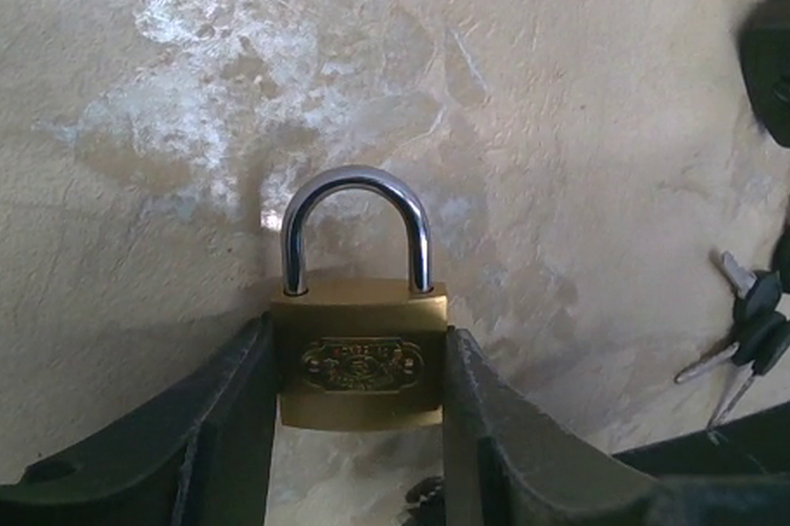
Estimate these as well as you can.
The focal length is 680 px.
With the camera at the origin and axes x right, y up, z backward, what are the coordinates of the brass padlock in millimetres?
(-8, -24, -140)
